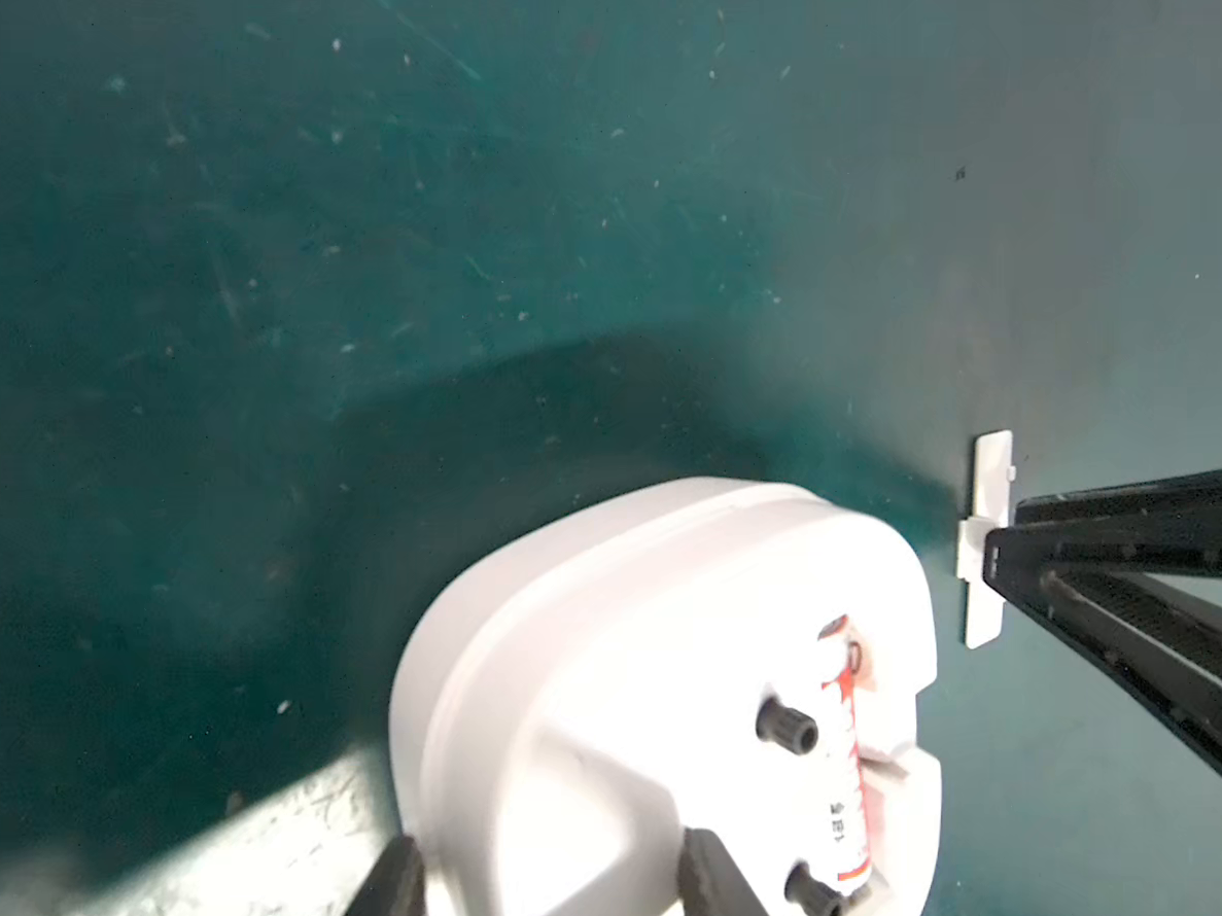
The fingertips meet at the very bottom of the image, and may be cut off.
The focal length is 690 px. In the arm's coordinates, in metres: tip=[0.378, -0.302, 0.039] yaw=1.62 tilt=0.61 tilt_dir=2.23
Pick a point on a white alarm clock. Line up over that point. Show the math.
White alarm clock: pixel (600, 642)
Spot straight below the gripper: (553, 882)
Error right in the image ≈ 0.002 m
Error up in the image ≈ 0.035 m
Image right, in the arm's axes = (cos(yaw), sin(yaw)) = (cos(1.62), sin(1.62)) = (-0.049, 0.999)
Image up, in the arm's axes = (-sin(yaw), cos(yaw)) = (-0.999, -0.049)
Move = error right × image right + error up × image up = 0.002 × (-0.049, 0.999) + 0.035 × (-0.999, -0.049) = (-0.035, 0.000) m
Goal = tip + move = (0.378, -0.302) + (-0.035, 0.000) = (0.343, -0.302) m
Length of the move = √((-0.035)² + 0.000²) = 0.035 m
Lined up before moving (within 0.02 m)? 0.035 ≥ 0.02, so no
